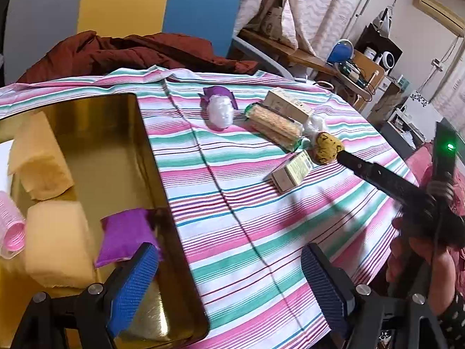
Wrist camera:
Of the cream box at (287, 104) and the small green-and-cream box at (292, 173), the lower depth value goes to the small green-and-cream box.
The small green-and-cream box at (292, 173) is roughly three centimetres across.
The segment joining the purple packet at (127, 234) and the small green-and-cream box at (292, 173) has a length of twenty centimetres.
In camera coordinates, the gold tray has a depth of twenty centimetres.
